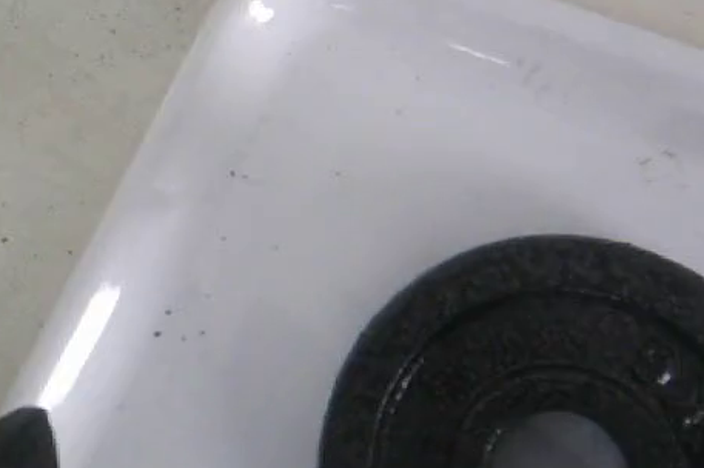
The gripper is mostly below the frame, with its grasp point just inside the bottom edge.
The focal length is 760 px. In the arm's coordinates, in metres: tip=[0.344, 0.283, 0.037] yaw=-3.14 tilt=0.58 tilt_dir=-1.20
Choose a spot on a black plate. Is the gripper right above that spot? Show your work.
Black plate: at (418, 431)
Where the gripper would land: (404, 449)
Error right in the image ≈ 0.002 m
Error up in the image ≈ 0.003 m
Image right, in the arm's axes = (cos(yaw), sin(yaw)) = (cos(-3.14), sin(-3.14)) = (-1.000, -0.002)
Image up, in the arm's axes = (-sin(yaw), cos(yaw)) = (0.002, -1.000)
Move = error right × image right + error up × image up = 0.002 × (-1.000, -0.002) + 0.003 × (0.002, -1.000) = (-0.002, -0.003) m
Target = tip + move = (0.344, 0.283) + (-0.002, -0.003) = (0.342, 0.280) m
Distance to move = √((-0.002)² + (-0.003)²) = 0.004 m
Lined up (within 0.02 m)? 0.004 < 0.02, so yes
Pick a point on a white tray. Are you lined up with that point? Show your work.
White tray: at (358, 153)
Where the gripper would land: (404, 449)
Error right in the image ≈ -0.015 m
Error up in the image ≈ 0.064 m
Image right, in the arm's axes = (cos(yaw), sin(yaw)) = (cos(-3.14), sin(-3.14)) = (-1.000, -0.002)
Image up, in the arm's axes = (-sin(yaw), cos(yaw)) = (0.002, -1.000)
Move = error right × image right + error up × image up = -0.015 × (-1.000, -0.002) + 0.064 × (0.002, -1.000) = (0.015, -0.064) m
Target = tip + move = (0.344, 0.283) + (0.015, -0.064) = (0.359, 0.219) m
Distance to move = √(0.015² + (-0.064)²) = 0.066 m
Lined up (within 0.02 m)? 0.066 ≥ 0.02, so no
